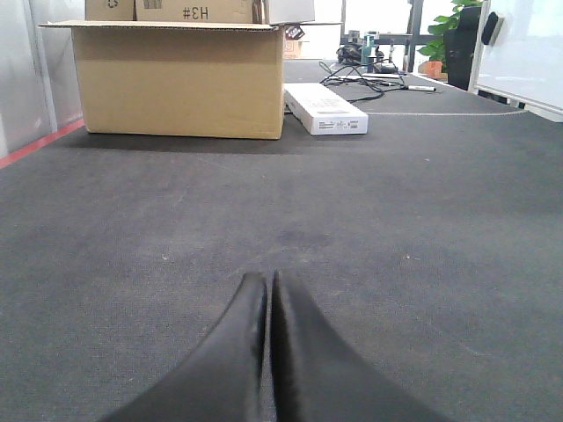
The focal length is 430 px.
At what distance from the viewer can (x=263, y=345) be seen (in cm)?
10.0

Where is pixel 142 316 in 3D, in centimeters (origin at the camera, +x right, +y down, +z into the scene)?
(-11.9, 11.4, 40.1)

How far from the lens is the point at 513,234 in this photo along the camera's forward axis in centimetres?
56.5

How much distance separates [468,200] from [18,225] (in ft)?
2.10

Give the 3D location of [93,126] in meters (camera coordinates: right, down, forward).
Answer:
(-0.412, -0.153, 1.015)

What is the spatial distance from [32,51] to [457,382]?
1115 mm

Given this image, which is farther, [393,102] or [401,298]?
[393,102]

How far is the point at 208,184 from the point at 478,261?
421 millimetres

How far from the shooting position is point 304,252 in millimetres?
514

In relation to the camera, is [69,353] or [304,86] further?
[304,86]

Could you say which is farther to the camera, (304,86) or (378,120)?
(304,86)

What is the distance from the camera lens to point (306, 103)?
1184mm

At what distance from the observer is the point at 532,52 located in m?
1.38

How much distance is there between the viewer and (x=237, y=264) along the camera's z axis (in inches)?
19.23

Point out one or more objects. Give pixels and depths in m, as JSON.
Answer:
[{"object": "flat white box", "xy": [325, 110], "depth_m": 1.099}, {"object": "cardboard box", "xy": [176, 79], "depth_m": 0.958}]

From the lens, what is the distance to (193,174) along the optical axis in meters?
0.77

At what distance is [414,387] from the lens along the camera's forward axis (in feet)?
1.07

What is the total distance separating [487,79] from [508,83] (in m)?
0.16
